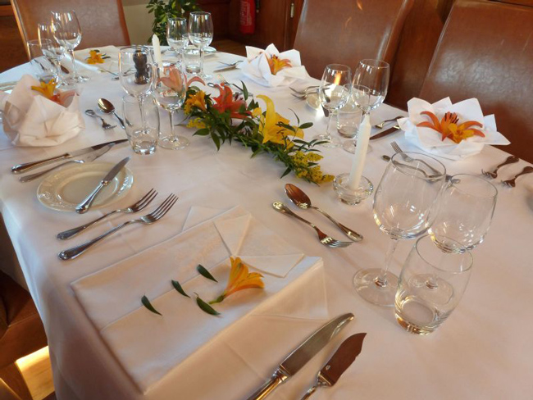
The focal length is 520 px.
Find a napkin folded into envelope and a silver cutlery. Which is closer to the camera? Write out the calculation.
Napkin folded into envelope: at (182, 312), depth ≈ 60.0 cm
Silver cutlery: at (140, 220), depth ≈ 73.2 cm
Comparison: 60.0 < 73.2
Closer: napkin folded into envelope
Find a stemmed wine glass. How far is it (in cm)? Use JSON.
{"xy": [401, 215], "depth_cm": 64.1}
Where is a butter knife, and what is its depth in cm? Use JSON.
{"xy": [61, 156], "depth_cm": 85.3}
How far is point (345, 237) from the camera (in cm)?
74.9
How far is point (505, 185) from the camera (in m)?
0.89
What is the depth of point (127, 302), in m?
0.61
